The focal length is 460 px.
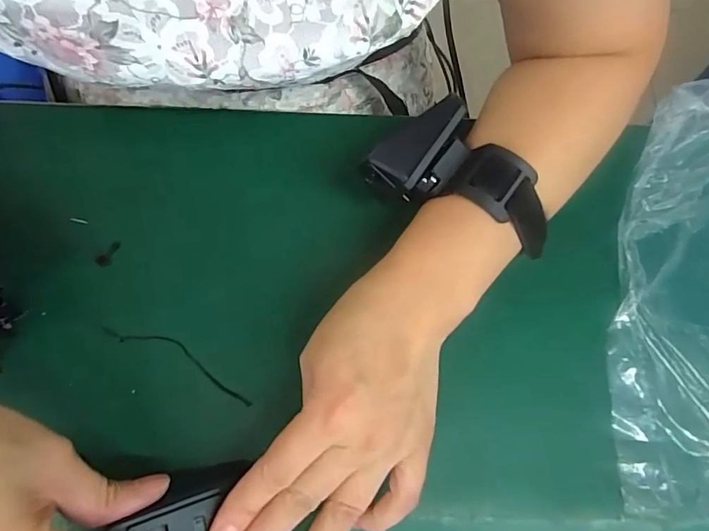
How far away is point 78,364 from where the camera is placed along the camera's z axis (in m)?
0.261

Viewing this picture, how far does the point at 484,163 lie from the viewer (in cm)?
23.2

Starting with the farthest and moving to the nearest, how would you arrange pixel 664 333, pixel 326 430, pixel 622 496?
pixel 664 333 → pixel 622 496 → pixel 326 430

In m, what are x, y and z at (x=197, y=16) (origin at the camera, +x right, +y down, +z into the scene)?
(-0.072, -0.114, 0.207)

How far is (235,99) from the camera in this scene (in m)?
0.310

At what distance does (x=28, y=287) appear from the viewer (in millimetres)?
271

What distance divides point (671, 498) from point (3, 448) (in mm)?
308

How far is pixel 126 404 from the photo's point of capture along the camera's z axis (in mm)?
255

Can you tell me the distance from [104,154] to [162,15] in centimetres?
13.0

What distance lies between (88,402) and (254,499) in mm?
117

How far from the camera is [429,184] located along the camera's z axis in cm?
25.0

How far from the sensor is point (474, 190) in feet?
0.746

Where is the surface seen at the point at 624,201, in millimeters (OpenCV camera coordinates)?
(175, -42, 295)

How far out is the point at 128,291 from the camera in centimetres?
27.6

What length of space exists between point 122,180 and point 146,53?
0.339 feet

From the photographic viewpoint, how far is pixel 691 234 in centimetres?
29.3

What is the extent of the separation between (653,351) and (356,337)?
0.605 feet

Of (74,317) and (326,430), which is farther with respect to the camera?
(74,317)

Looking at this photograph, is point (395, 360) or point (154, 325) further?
point (154, 325)

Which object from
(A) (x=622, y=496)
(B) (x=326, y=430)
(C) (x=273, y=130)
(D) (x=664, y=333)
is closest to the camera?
(B) (x=326, y=430)

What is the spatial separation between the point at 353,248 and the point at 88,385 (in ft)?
0.561

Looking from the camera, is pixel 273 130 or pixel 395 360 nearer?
pixel 395 360

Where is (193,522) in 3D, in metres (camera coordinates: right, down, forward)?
(-0.074, 0.118, 0.211)
